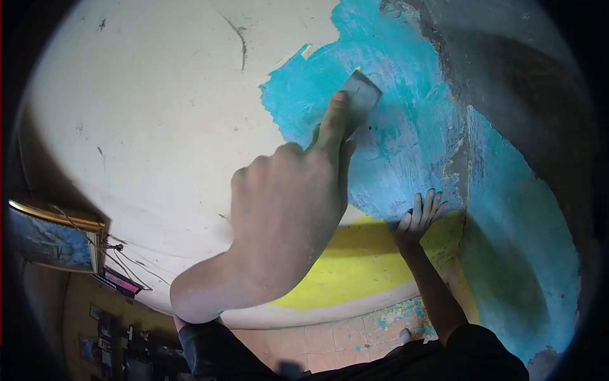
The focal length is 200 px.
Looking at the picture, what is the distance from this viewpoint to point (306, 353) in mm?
1417

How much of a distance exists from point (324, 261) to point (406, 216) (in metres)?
0.246

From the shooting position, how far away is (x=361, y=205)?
1.108 feet

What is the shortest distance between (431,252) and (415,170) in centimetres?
43.0

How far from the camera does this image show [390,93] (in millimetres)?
193

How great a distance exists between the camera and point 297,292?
27.20 inches

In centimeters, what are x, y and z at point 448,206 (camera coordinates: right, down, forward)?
(32.2, 2.3, 36.3)

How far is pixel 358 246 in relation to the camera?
45.5cm

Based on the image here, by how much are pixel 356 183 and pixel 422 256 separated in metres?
0.263

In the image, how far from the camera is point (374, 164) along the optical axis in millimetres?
270

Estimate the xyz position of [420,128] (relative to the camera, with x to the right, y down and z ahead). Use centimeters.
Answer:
(15.5, -9.4, 22.5)

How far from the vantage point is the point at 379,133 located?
0.770ft

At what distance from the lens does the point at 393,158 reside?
0.264 metres

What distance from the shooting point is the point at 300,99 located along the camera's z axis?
0.649 ft

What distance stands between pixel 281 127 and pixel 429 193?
0.289 metres

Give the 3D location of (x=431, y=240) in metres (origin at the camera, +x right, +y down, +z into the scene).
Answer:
(0.361, 0.129, 0.481)
